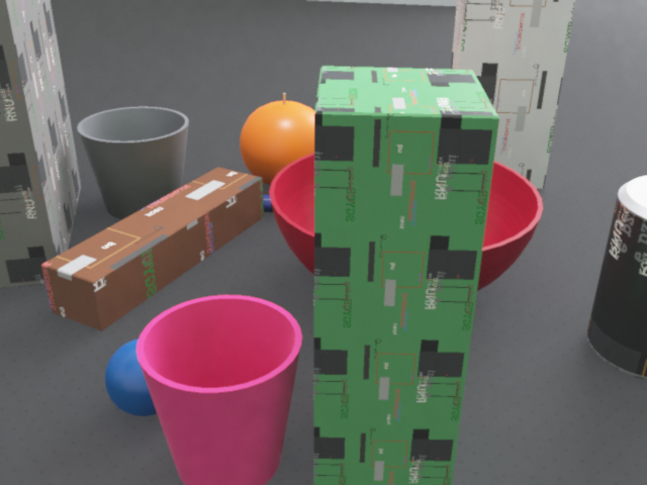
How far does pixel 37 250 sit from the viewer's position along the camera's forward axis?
517 millimetres

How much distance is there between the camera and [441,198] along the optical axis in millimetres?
277

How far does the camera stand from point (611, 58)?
1.15 m

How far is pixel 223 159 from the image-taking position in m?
0.75

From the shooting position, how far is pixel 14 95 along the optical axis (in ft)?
1.52

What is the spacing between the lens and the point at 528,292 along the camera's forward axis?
0.53m

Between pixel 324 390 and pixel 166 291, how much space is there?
0.759ft

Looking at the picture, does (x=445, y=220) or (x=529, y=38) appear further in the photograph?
(x=529, y=38)

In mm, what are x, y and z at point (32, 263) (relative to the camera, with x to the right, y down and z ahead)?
(-207, 15, 521)

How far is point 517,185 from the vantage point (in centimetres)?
53.6

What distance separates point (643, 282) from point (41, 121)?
0.41 m

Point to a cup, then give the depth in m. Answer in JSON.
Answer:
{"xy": [135, 162], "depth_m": 0.585}

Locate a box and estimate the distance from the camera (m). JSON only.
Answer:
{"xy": [151, 248], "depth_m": 0.503}

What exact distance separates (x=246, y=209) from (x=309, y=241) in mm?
158

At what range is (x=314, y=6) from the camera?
1.48m

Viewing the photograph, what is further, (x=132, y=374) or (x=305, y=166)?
(x=305, y=166)

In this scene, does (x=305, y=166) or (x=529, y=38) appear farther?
(x=529, y=38)

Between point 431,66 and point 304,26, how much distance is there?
1.071 feet

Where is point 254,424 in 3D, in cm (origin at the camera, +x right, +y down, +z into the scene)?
(-3.2, 8.4, 33.1)
